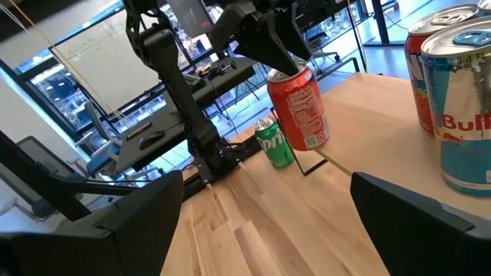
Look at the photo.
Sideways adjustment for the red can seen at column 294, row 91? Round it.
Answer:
Probably 4 centimeters right.
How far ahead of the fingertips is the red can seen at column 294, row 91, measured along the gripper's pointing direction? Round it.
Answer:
The red can seen at column 294, row 91: 21 centimeters.
